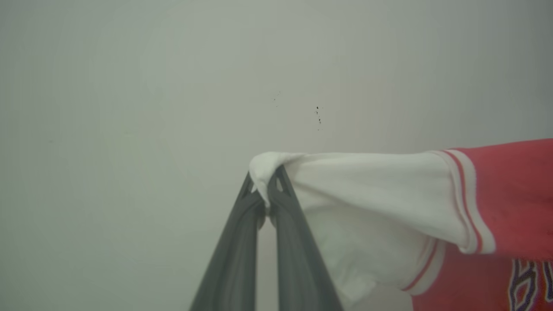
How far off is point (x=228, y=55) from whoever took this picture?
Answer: 433 mm from the camera.
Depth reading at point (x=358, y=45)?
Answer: I'd say 452 mm.
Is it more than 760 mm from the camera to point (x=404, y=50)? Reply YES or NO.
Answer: NO.
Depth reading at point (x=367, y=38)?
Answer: It's 451 mm away.
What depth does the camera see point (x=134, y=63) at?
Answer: 402 mm from the camera.
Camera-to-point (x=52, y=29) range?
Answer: Around 368 mm.
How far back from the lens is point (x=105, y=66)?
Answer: That's 393 mm.
